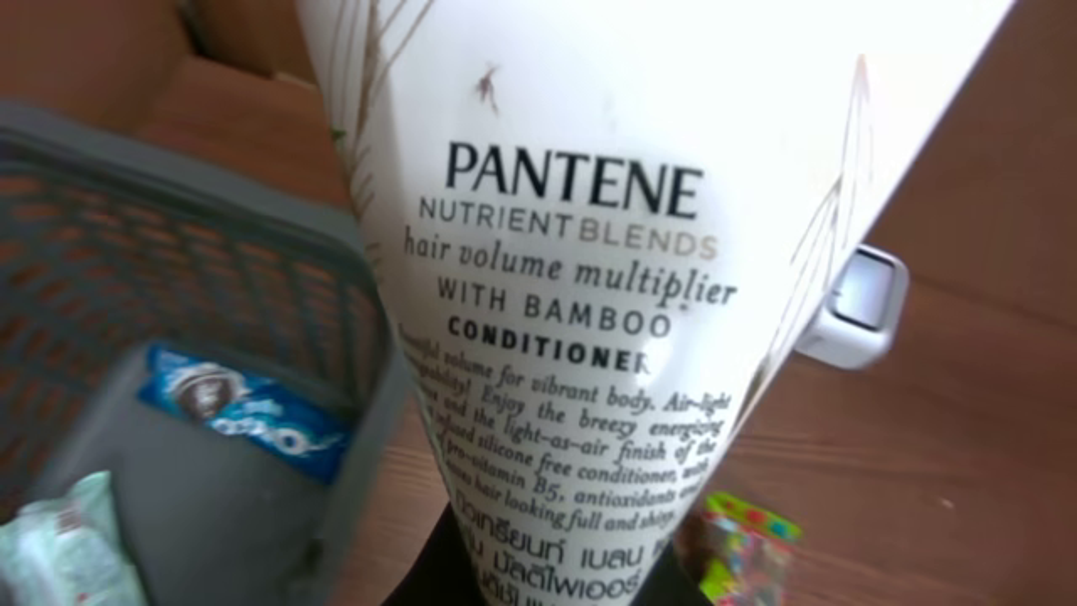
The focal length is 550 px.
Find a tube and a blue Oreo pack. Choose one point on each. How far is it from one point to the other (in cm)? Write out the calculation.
Tube: at (626, 160), depth ~ 5.1 cm
Blue Oreo pack: at (238, 403), depth ~ 45.2 cm
Offset across the image ~ 27.6 cm
Depth offset = 45.2 - 5.1 = 40.1 cm
Distance = sqrt(offset across the image**2 + depth offset**2) = sqrt(27.6**2 + 40.1**2) = 48.7 cm
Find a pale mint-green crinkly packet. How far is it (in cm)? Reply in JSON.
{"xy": [64, 564], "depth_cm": 38.5}
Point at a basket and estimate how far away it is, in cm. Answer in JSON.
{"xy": [159, 251], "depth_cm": 35.9}
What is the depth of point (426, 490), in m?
0.511
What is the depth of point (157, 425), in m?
0.459
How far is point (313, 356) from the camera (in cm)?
44.8
